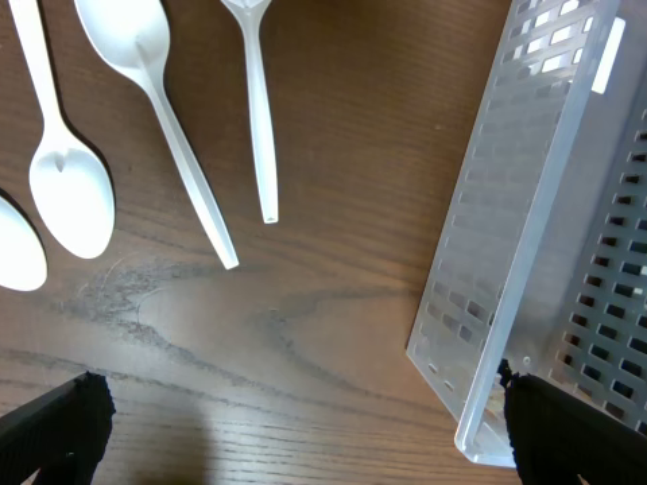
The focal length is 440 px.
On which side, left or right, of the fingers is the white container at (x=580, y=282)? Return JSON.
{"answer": "right"}
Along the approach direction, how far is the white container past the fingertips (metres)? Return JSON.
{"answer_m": 0.178}
